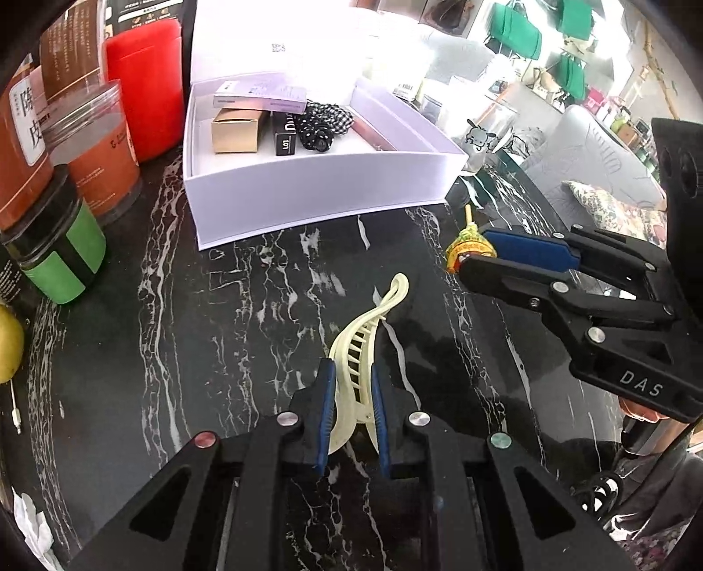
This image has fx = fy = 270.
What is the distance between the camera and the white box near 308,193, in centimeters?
16.9 centimeters
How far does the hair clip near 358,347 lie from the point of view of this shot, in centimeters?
13.3 centimeters
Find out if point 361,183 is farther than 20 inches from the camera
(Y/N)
N
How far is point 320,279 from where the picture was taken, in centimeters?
17.2 centimeters
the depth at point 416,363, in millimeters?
157 millimeters
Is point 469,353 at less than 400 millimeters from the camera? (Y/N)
Y
